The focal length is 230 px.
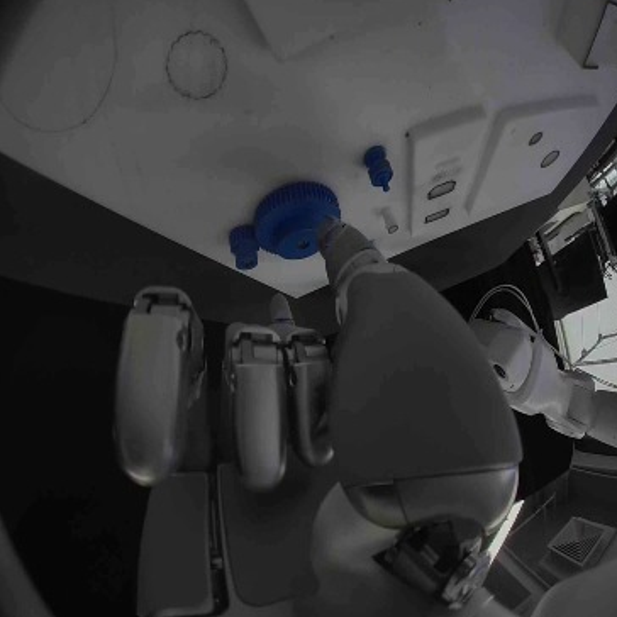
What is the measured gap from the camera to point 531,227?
291 millimetres

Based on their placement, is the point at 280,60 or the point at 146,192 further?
the point at 146,192

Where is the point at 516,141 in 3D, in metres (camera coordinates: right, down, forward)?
(0.146, -0.097, 0.101)

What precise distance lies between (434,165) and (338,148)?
68 mm

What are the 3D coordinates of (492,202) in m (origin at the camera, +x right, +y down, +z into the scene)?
(0.191, -0.090, 0.178)

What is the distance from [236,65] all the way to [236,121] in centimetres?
2.3

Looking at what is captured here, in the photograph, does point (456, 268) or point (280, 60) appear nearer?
point (280, 60)

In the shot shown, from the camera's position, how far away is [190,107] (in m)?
0.073

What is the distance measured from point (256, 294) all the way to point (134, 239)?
156 millimetres

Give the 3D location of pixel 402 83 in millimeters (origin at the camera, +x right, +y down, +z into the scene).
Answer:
(42, -85, 80)

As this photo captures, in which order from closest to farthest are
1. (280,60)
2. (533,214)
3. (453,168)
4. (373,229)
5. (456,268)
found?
(280,60), (453,168), (373,229), (533,214), (456,268)

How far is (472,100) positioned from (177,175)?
16.4 cm

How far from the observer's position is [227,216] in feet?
0.453

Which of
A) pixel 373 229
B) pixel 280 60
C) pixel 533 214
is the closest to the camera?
pixel 280 60

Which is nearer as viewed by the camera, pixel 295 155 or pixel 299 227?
pixel 295 155

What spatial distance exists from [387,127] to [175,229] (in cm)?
13.8

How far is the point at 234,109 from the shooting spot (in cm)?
8.0

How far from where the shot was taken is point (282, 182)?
0.414ft

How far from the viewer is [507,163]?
0.401ft

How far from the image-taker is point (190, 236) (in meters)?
0.144

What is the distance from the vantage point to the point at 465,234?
0.261 metres

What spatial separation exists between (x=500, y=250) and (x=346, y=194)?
1.457 feet

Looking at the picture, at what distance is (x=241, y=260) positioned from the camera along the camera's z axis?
153 mm
